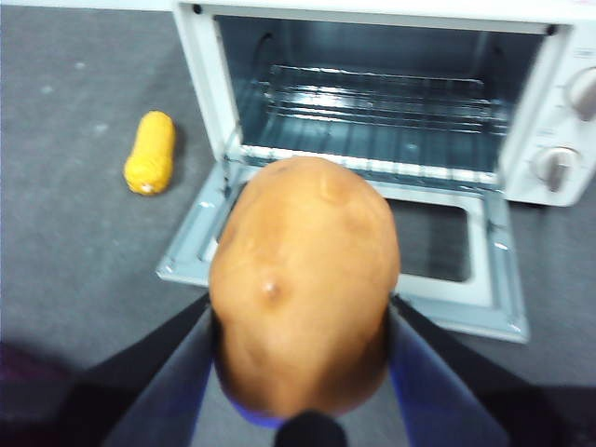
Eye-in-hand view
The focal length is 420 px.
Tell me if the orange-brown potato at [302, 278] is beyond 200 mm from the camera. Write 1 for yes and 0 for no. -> 0
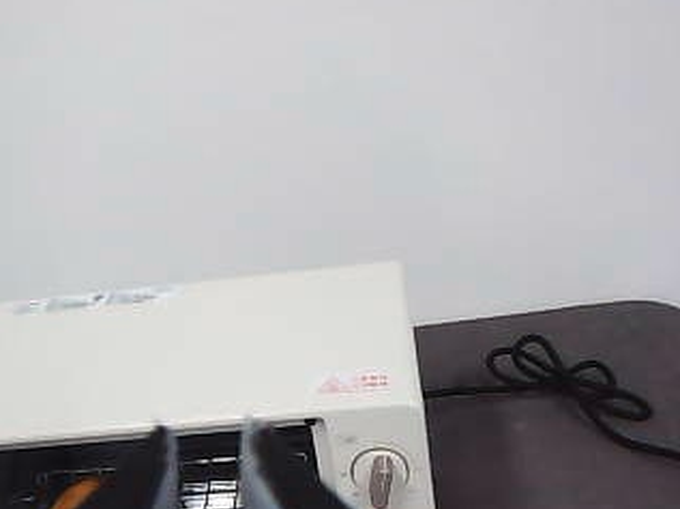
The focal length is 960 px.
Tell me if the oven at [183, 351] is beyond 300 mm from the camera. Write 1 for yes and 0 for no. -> 1
